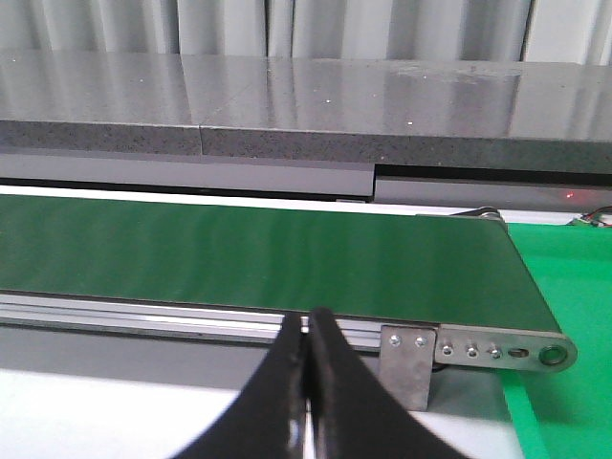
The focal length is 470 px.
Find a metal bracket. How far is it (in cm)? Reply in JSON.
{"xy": [406, 346], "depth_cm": 30.0}
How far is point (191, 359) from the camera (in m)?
0.368
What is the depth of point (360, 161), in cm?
59.2
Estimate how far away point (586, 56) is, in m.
1.088
